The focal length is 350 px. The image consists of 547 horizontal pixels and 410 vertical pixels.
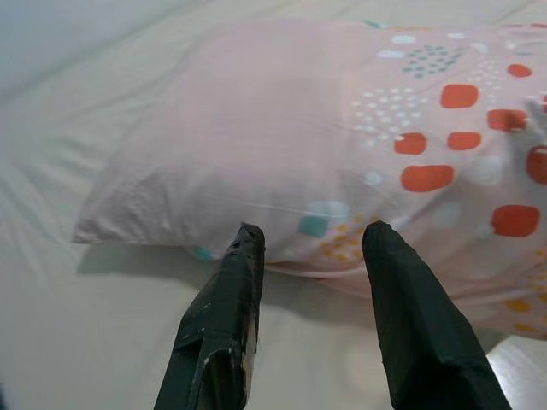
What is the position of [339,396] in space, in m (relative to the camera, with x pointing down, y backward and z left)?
(0.186, -0.335, -0.062)

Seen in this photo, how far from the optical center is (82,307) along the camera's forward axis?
0.432 metres

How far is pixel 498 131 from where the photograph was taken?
10.63 inches

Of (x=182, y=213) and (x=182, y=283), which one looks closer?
(x=182, y=213)

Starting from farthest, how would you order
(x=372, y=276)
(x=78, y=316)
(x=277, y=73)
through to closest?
(x=78, y=316) > (x=277, y=73) > (x=372, y=276)

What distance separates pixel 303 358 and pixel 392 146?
22.9cm

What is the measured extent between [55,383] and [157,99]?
33.9 cm

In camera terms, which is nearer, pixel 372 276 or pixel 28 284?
pixel 372 276

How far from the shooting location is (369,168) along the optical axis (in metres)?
0.285

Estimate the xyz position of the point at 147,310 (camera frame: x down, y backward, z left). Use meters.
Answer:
(0.127, -0.416, 0.152)

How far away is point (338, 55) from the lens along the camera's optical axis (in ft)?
1.184

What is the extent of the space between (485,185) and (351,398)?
0.229 m

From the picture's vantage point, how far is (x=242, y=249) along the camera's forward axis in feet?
0.292

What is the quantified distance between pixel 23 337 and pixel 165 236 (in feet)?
0.765

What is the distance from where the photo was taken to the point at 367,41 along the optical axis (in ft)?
1.216

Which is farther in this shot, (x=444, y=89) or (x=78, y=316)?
(x=78, y=316)

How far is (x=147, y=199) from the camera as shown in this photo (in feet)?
1.182

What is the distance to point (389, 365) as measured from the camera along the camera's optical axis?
76mm

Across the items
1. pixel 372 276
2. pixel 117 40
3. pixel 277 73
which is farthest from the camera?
pixel 117 40

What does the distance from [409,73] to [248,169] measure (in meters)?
0.174

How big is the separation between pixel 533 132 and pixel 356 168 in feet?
0.441

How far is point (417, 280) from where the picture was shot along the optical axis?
0.075m

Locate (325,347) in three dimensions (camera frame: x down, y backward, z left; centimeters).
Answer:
(14.8, -36.0, -5.2)
